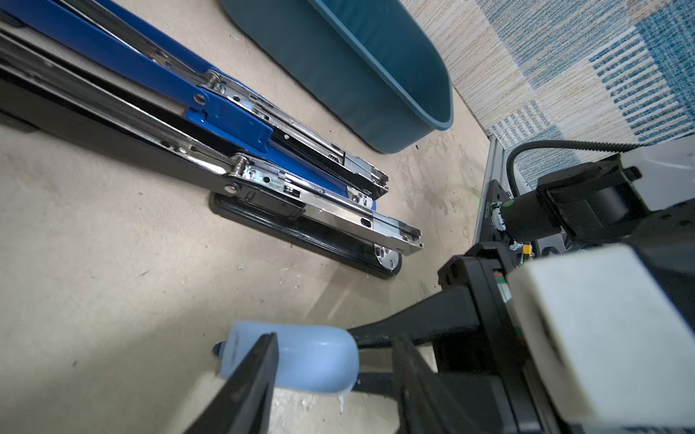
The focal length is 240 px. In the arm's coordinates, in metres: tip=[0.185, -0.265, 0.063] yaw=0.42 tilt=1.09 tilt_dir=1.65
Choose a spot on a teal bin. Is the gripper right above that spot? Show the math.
Teal bin: at (356, 49)
Going straight down, the gripper lands at: (318, 350)
Gap right in the picture ≈ 0.011 m
Gap up in the picture ≈ 0.179 m
Picture right, in the arm's axes = (cos(yaw), sin(yaw)) = (cos(0.42), sin(0.42)) = (0.913, 0.408)
Picture up, in the arm's axes = (-sin(yaw), cos(yaw)) = (-0.408, 0.913)
Move = gap right × picture right + gap up × picture up = 0.011 × (0.913, 0.408) + 0.179 × (-0.408, 0.913) = (-0.063, 0.168) m
Goal = tip + move = (0.185, -0.265) + (-0.063, 0.168) = (0.122, -0.097) m
Distance to move = √((-0.063)² + 0.168²) = 0.179 m
Lined up (within 0.02 m)? 0.179 ≥ 0.02, so no
